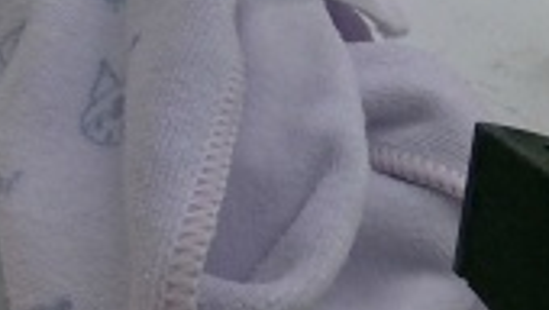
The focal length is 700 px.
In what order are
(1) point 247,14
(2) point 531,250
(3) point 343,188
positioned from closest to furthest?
1. (2) point 531,250
2. (3) point 343,188
3. (1) point 247,14

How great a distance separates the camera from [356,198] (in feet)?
0.488

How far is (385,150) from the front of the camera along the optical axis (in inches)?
6.93

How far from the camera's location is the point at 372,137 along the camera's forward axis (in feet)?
0.587

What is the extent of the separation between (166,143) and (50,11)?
0.063 metres

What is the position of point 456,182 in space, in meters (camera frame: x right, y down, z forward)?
(0.040, 0.006, 0.170)

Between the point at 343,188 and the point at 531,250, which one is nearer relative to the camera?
the point at 531,250

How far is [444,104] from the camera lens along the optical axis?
0.595 feet

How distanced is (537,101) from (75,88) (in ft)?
0.783

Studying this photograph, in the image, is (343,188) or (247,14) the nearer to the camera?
(343,188)

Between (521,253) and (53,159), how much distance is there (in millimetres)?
93

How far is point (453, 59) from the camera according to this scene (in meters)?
0.347

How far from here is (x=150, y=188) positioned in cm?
11.8

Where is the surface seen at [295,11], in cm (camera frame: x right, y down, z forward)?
(0.5, -3.6, 17.6)

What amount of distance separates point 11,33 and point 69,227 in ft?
0.206

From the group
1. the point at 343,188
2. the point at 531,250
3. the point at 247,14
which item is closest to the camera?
the point at 531,250

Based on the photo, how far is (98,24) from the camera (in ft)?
0.537

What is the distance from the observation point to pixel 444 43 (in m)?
0.360

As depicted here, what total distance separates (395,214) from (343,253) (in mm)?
27

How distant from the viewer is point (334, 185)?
14.8 centimetres

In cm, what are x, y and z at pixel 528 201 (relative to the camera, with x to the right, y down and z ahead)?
(3.1, 0.6, 9.4)

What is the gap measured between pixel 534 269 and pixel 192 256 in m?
0.049
